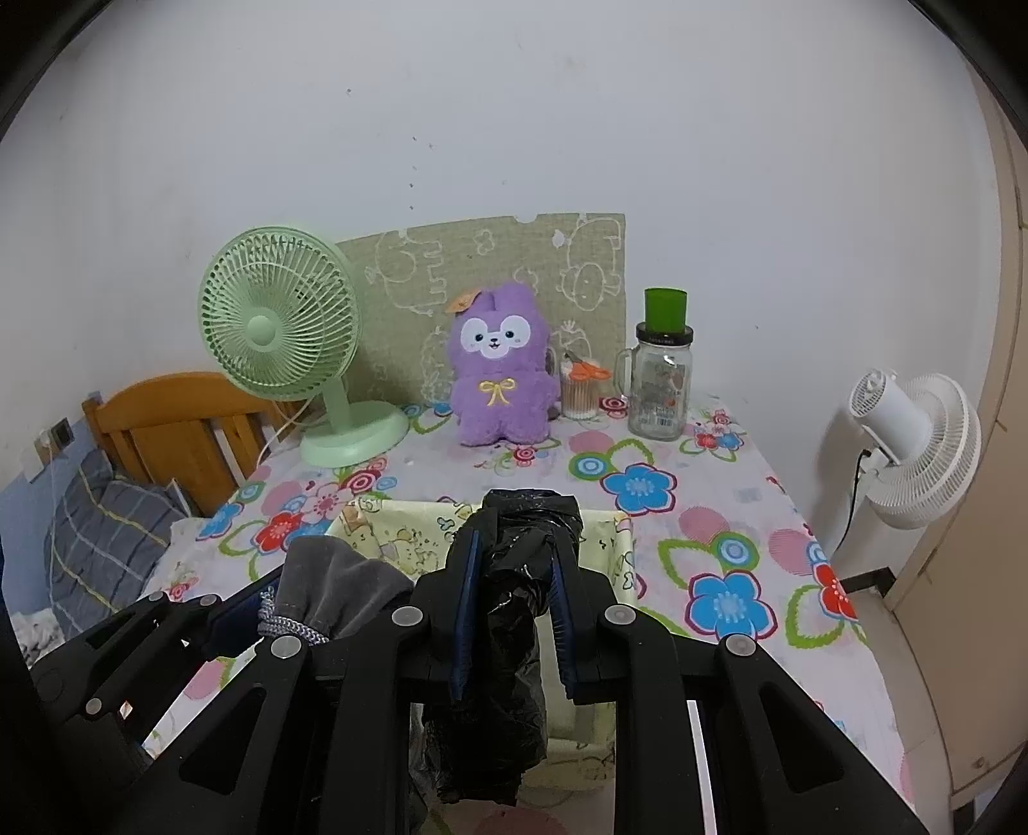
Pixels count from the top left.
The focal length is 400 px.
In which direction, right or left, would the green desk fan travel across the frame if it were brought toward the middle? right
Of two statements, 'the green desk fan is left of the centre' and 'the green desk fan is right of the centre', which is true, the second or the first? the first
